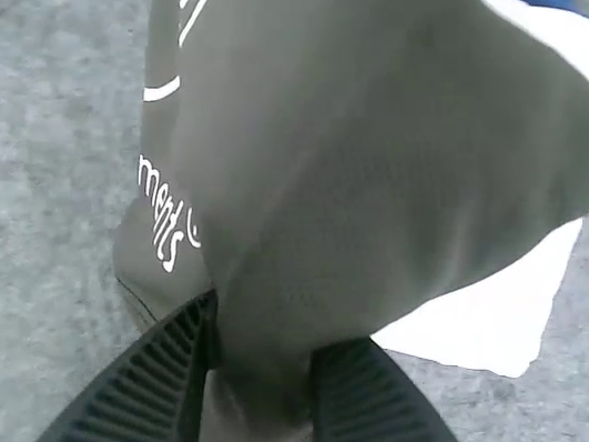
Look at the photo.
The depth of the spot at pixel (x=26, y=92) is 225 millimetres.
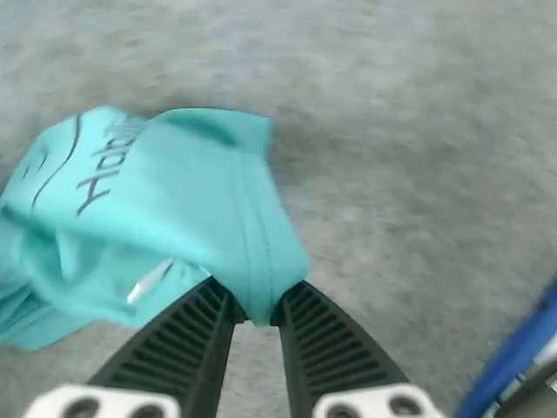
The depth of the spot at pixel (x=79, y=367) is 270 millimetres.
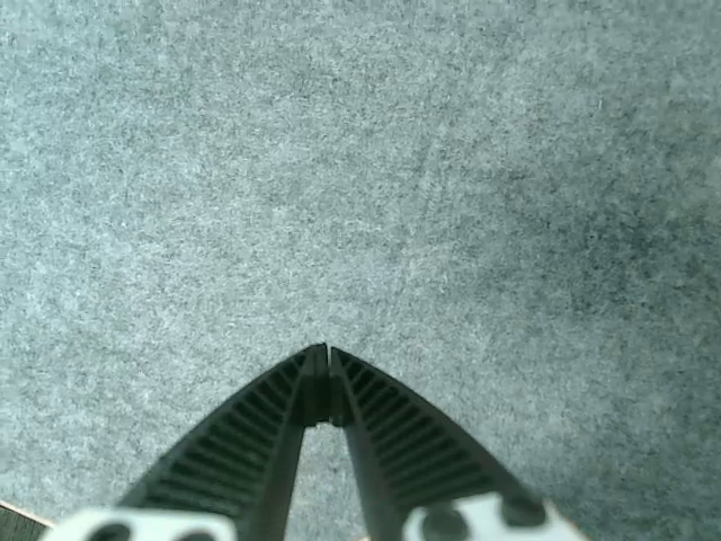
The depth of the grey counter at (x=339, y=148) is 242 millimetres.
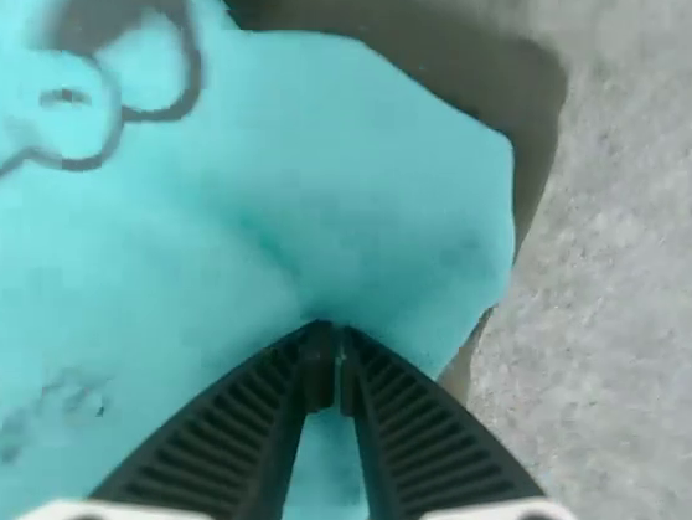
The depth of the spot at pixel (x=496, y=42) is 179 millimetres.
